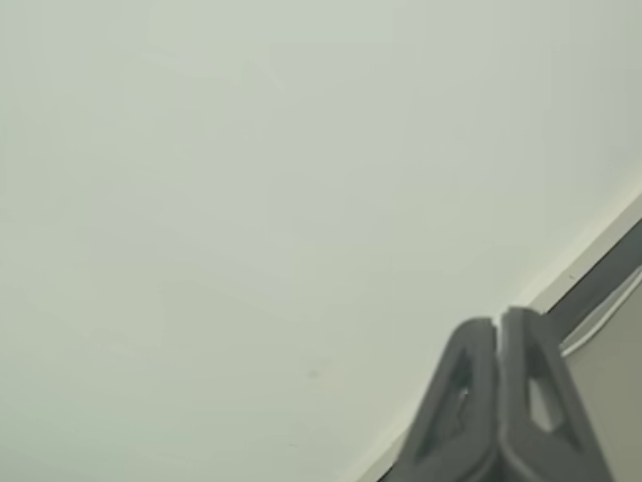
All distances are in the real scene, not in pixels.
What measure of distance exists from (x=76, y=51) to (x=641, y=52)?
0.500m

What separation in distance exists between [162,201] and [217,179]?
0.058 m

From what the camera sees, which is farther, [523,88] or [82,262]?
[82,262]

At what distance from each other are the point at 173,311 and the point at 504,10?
0.470 meters

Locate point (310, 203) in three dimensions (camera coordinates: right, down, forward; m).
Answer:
(-0.010, -0.037, 0.797)

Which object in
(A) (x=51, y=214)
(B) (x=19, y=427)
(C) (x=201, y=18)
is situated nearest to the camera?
(C) (x=201, y=18)

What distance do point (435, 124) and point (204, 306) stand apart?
32.3cm

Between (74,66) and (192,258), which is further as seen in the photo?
(192,258)

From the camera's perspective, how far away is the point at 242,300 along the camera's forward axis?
2.853 feet

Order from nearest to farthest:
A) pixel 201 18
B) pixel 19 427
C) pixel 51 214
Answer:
pixel 201 18, pixel 51 214, pixel 19 427

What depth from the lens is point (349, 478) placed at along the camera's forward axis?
3.443 feet

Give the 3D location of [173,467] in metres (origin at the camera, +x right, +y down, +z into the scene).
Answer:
(-0.182, 0.286, 1.026)

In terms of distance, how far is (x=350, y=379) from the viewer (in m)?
0.941

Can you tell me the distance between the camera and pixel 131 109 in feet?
2.435

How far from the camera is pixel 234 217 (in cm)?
80.7

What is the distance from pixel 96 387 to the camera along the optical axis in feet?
3.096

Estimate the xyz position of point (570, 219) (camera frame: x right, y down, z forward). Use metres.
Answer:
(0.266, -0.025, 0.803)

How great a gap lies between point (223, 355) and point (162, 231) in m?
0.177

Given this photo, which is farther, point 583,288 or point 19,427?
point 19,427

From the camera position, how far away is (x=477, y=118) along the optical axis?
2.416ft

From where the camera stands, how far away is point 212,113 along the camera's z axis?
741 millimetres

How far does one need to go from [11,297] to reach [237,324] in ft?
0.731

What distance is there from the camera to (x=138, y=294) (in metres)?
0.867
